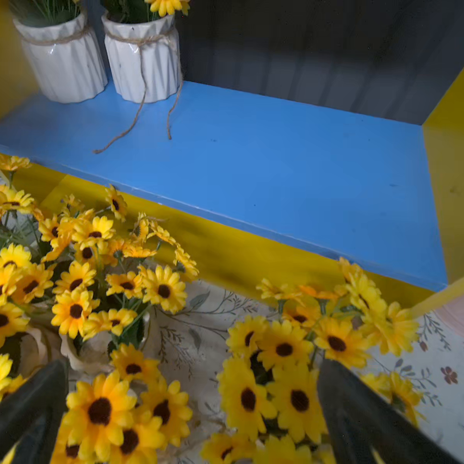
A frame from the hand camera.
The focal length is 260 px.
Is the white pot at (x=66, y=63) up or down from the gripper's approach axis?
up
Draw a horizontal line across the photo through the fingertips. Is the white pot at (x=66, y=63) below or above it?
above
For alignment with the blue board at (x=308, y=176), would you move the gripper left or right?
right
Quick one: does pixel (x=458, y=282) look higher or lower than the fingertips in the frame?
higher
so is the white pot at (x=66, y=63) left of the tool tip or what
yes
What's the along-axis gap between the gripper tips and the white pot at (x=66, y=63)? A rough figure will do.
about 0.31m
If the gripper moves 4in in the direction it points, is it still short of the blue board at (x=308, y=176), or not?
yes
